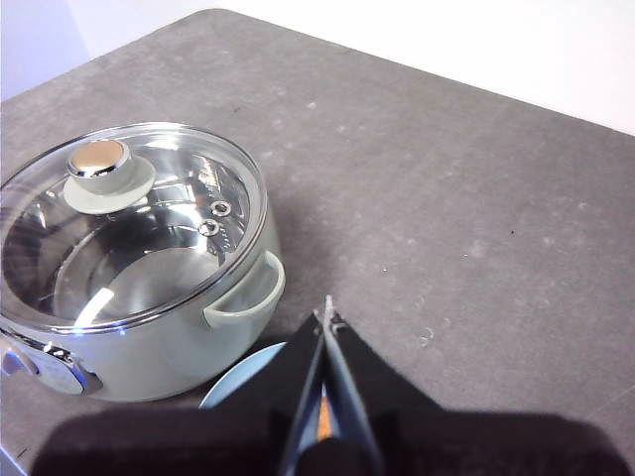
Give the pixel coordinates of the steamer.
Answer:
(174, 342)

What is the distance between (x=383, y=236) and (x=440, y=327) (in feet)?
0.43

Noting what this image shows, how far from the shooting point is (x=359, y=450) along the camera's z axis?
8.1 cm

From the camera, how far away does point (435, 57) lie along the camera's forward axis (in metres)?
0.78

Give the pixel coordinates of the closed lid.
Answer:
[130,212]

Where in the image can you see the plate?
(239, 381)

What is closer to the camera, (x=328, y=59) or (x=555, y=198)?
(x=555, y=198)

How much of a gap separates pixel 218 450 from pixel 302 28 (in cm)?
96.3

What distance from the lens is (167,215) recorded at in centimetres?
47.9

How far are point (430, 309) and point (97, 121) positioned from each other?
1.902 feet

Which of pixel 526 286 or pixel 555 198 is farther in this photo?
pixel 555 198

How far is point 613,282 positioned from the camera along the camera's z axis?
48.3 cm

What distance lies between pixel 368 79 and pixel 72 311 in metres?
0.59

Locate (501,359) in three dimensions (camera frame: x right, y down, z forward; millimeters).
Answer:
(168, 117, 428)

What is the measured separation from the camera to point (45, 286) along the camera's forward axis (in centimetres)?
40.5

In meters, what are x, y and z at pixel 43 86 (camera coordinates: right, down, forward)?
(-0.486, -0.259, 0.773)

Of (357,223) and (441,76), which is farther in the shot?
(441,76)

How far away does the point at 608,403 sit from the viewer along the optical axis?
0.40 meters

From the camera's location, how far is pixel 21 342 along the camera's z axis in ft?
1.03

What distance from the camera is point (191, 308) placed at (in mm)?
316
